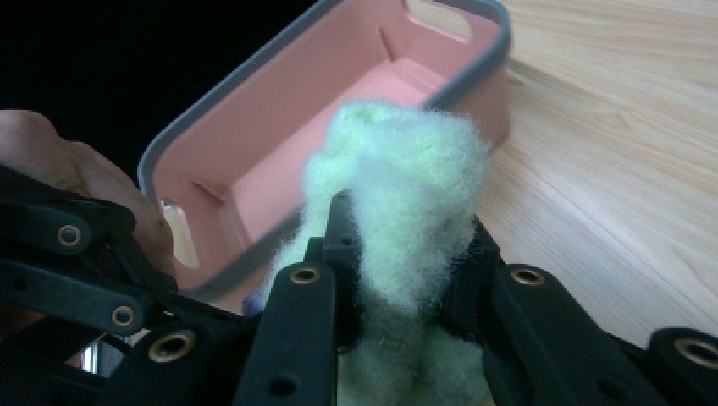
What's the distance between the green wool at pixel (398, 195) and pixel (351, 78) (centimeters)?

33.2

Tell me how far it is between pixel (458, 273) and pixel (320, 22). (in centimeters)

31.9

How far is pixel (668, 107) beyond pixel (122, 264) as seen from the camera (centimeters)?

15.8

What's the camera's distance to the green wool at pixel (398, 195) (centimeters)?

7.1

I'd like the distance from the camera to pixel (458, 273). (in centimeters)

7.7

How far does the camera sit from pixel (320, 22) (centimeters)?

33.5

Compute the depth of pixel (351, 78) in camera coordinates. (in centimeters)

37.8

